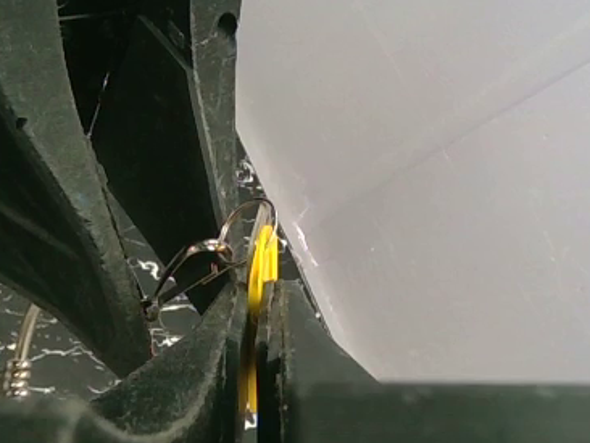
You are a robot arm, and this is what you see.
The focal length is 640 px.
The distance between the lens and point (279, 139) is 0.883 meters.
Of the two, point (516, 406) and point (402, 78), the farther is point (402, 78).
Between point (15, 132) and point (561, 147), the one that lies farther from the camera is point (561, 147).
In this photo, of point (349, 227) and point (373, 401), the more distant one is point (349, 227).
